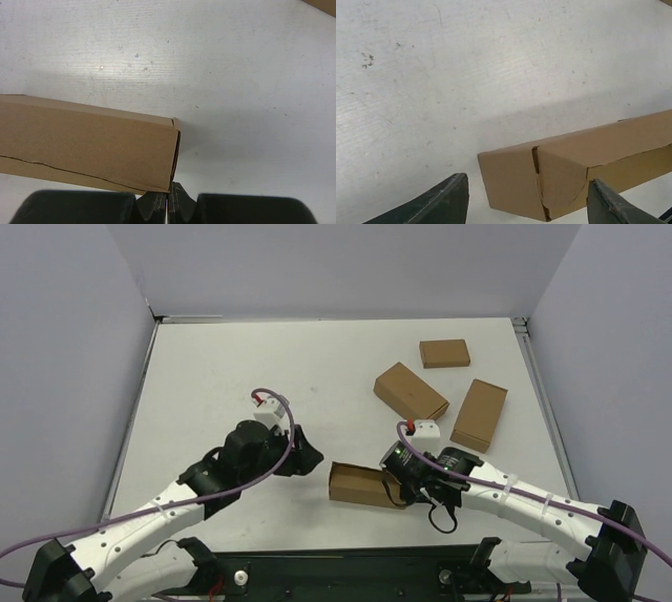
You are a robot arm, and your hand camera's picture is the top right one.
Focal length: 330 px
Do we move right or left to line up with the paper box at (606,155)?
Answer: right
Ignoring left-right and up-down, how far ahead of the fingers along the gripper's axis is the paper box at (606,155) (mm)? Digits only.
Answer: 44
